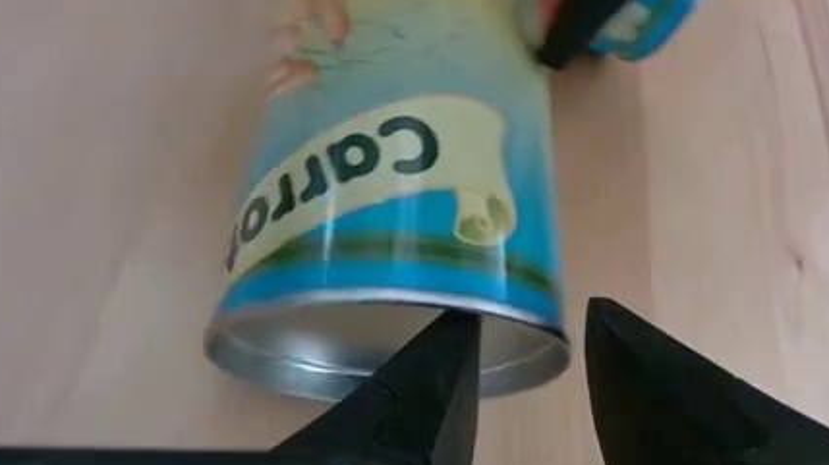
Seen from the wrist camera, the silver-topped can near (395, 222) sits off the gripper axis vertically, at 2 cm up.
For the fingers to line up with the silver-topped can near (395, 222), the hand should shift 2 cm to the left.
